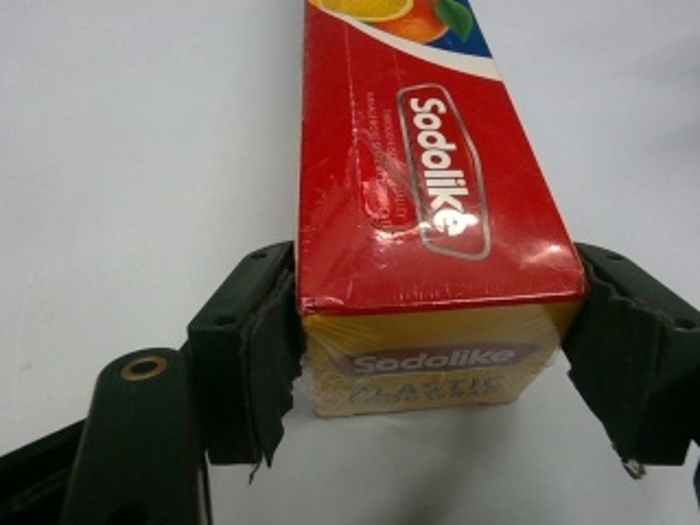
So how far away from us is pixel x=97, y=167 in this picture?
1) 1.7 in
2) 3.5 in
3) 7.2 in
3) 7.2 in
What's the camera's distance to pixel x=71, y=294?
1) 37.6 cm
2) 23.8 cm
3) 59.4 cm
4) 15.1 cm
4) 15.1 cm
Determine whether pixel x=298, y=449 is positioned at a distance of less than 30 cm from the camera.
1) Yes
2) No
1) Yes
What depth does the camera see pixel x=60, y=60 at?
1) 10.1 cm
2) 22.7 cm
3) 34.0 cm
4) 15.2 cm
2) 22.7 cm
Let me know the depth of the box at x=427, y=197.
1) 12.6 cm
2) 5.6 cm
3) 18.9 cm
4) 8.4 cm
4) 8.4 cm
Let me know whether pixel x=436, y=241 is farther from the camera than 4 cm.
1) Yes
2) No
1) Yes
